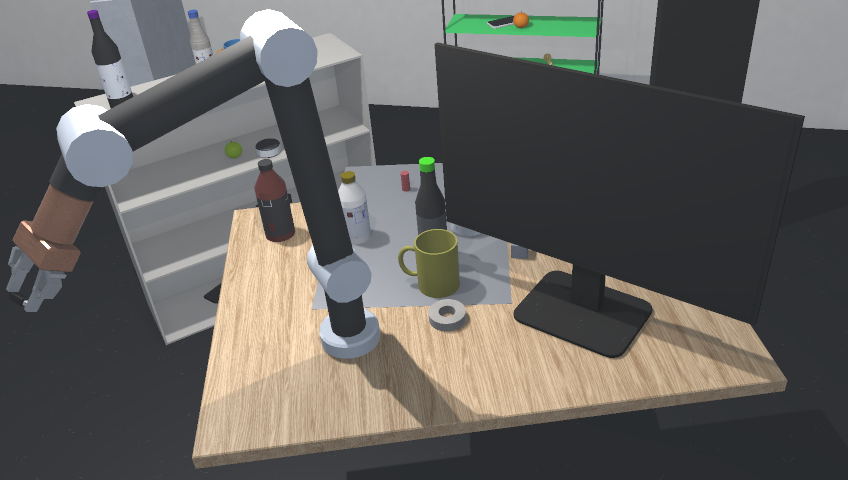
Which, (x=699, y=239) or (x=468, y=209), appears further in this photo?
(x=468, y=209)

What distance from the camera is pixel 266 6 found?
4.117 meters

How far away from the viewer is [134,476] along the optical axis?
2350 millimetres

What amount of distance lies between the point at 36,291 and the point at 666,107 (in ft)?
3.054

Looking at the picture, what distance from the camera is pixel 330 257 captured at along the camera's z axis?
4.279 ft

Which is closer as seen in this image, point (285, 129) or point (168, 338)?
point (285, 129)

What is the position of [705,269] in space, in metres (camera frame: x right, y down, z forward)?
(0.450, 0.047, 1.250)

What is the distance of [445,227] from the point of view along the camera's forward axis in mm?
1591

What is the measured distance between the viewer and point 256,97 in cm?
281.2

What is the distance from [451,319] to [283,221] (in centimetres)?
47.7

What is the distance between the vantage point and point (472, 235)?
5.536ft

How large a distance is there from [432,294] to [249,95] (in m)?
1.546

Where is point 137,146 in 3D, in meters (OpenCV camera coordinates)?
(-0.391, -0.128, 1.069)

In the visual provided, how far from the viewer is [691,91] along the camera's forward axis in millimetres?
2631

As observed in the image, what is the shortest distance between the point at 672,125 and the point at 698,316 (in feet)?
1.456

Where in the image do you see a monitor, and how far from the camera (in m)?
[613,189], 1.275 m

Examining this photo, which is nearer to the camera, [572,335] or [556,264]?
[572,335]

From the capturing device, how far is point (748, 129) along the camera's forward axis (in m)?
1.088
